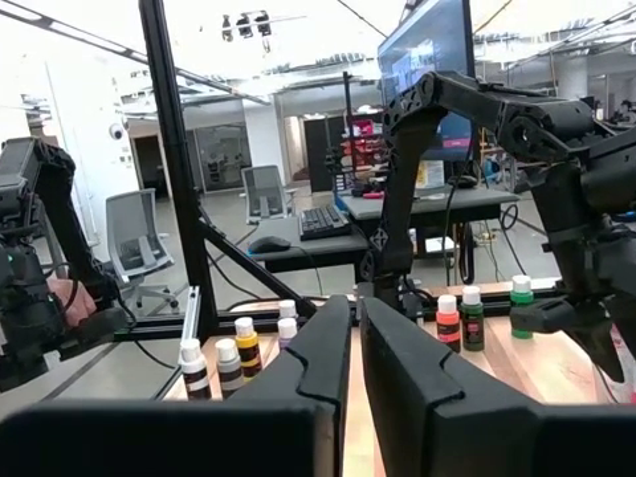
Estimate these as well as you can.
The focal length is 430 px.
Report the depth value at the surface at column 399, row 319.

Approx. 8.9 cm

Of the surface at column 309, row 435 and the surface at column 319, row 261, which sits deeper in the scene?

The surface at column 319, row 261

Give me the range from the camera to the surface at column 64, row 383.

Approx. 246.9 cm

